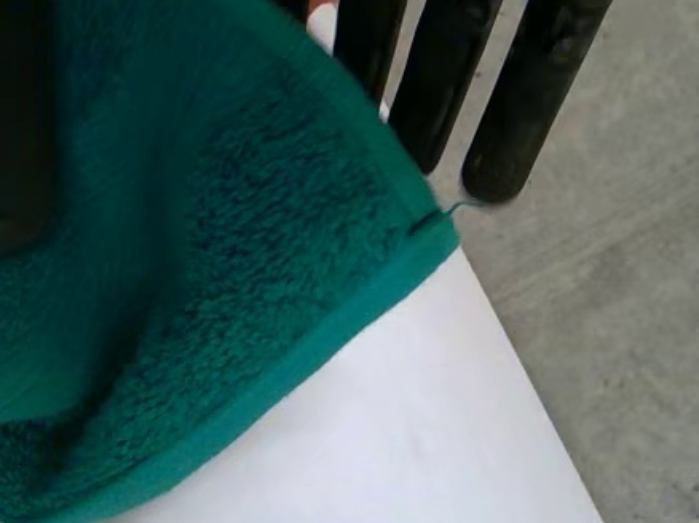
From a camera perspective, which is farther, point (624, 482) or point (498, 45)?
point (498, 45)

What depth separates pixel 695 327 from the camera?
1.725ft

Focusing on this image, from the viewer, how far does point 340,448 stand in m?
0.298

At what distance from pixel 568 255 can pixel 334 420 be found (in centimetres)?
35.4

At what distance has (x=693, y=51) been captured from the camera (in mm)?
549

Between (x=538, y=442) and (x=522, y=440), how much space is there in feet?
0.105

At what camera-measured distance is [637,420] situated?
0.540 m

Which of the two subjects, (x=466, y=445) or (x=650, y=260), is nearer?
(x=466, y=445)

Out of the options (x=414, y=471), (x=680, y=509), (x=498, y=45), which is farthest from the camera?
(x=498, y=45)

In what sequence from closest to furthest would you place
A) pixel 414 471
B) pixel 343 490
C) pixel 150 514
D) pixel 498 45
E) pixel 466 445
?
1. pixel 150 514
2. pixel 343 490
3. pixel 414 471
4. pixel 466 445
5. pixel 498 45

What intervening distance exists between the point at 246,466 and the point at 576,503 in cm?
36.0

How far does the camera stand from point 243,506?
0.767 ft

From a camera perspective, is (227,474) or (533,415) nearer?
(227,474)

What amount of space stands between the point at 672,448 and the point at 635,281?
0.438ft

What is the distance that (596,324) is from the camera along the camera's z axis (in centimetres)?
56.7

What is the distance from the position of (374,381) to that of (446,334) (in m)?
0.138

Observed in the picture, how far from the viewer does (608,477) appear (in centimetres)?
54.6

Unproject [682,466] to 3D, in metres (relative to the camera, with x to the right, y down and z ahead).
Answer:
(0.255, 0.157, 0.519)

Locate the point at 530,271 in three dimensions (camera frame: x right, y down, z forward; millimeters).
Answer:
(165, 9, 602)

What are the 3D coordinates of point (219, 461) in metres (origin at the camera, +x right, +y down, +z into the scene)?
(-0.049, 0.075, 0.235)

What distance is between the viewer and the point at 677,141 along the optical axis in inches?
21.57

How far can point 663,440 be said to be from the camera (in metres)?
0.529

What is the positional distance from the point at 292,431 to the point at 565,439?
0.366 m
